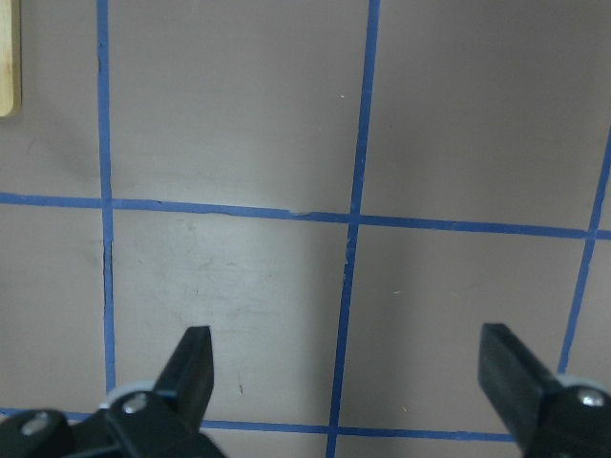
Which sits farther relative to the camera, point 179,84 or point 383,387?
point 383,387

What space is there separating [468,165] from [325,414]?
29.7 centimetres

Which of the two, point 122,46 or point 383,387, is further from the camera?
point 383,387

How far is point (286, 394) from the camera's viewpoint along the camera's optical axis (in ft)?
1.53

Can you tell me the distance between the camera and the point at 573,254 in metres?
0.45

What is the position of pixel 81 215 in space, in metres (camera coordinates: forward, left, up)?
(0.431, 0.220, 0.015)

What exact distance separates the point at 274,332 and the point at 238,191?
149 mm

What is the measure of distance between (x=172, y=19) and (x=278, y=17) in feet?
0.32

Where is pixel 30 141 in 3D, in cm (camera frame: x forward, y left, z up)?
(41.8, 26.3, 8.4)

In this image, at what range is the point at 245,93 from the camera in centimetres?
41.6

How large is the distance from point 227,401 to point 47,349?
0.631ft

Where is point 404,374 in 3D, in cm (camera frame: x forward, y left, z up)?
(46.6, -10.1, -15.1)

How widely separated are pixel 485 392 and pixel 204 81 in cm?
36.9

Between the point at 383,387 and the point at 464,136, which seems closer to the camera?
the point at 464,136

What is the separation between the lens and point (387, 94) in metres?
0.42

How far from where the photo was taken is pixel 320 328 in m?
0.46

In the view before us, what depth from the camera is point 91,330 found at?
0.45 metres

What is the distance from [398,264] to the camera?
446mm

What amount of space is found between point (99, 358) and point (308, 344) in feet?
0.71

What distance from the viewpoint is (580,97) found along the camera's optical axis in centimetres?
42.4

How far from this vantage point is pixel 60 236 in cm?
43.4
